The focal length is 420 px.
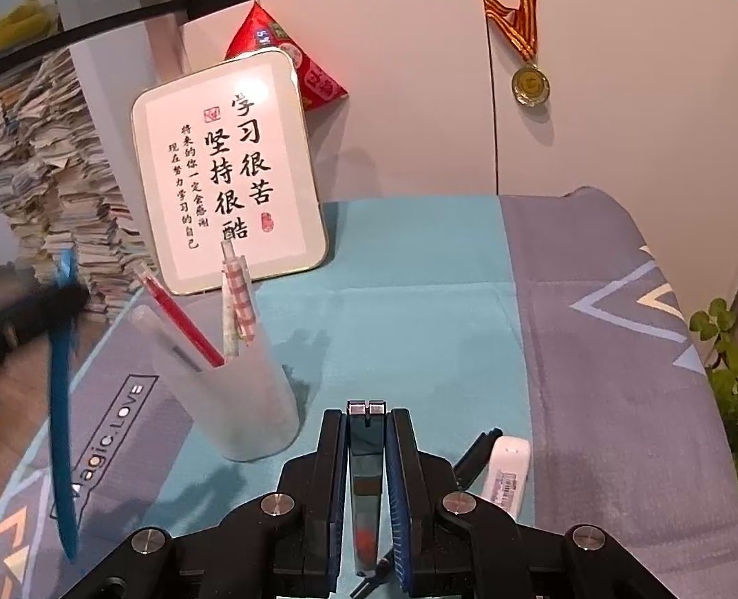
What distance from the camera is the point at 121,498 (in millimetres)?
253

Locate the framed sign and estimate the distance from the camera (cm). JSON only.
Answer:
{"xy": [230, 173], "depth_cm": 41.3}

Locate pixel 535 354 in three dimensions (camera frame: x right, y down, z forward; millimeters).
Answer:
(129, 42, 307)

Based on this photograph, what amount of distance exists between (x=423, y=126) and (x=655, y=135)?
1.263ft

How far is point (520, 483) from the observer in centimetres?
21.4

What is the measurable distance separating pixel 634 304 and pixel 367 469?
0.316 m

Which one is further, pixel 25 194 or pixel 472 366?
pixel 25 194

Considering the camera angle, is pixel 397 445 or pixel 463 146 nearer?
pixel 397 445

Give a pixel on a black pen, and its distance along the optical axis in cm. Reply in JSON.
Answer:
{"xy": [475, 452], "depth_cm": 24.8}

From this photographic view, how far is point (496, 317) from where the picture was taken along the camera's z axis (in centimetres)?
34.5

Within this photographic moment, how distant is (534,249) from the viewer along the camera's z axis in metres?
0.407

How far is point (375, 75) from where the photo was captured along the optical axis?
0.602 metres

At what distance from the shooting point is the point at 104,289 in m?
1.231

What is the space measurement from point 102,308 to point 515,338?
4.784 feet

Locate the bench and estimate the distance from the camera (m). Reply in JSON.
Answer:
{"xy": [423, 269], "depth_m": 0.410}

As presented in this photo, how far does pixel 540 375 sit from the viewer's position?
29.1 cm

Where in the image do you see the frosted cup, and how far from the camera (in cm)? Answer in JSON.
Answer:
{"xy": [237, 393], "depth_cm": 23.3}

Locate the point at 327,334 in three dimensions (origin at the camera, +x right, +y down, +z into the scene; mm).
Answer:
(-36, 30, 363)

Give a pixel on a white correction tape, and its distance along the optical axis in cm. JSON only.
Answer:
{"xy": [506, 476], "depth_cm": 22.0}

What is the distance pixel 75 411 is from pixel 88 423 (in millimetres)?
31

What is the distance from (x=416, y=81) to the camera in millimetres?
595

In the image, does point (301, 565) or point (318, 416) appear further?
point (318, 416)
